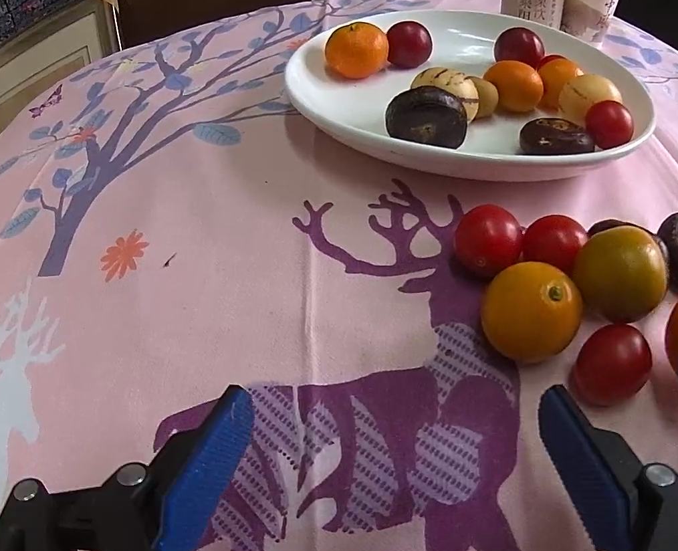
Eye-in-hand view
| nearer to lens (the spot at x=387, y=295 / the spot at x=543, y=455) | spot at x=543, y=455 |
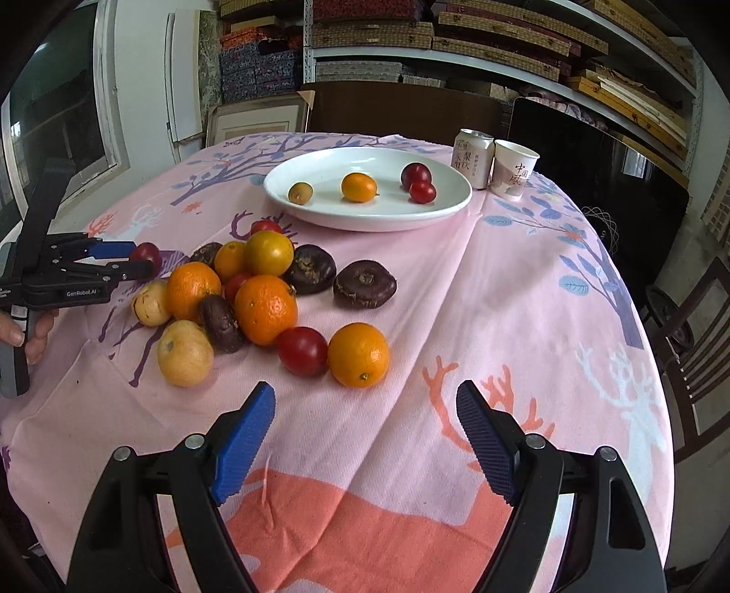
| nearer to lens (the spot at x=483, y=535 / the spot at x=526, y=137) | spot at x=483, y=535 |
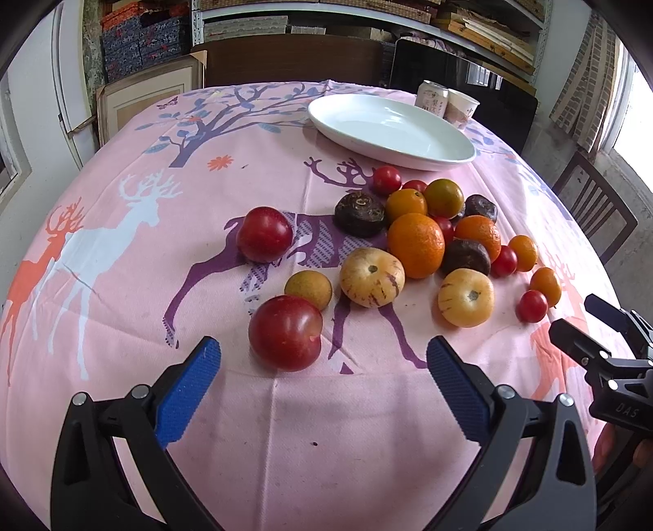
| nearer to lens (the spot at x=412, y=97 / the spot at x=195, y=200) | spot at x=195, y=200 |
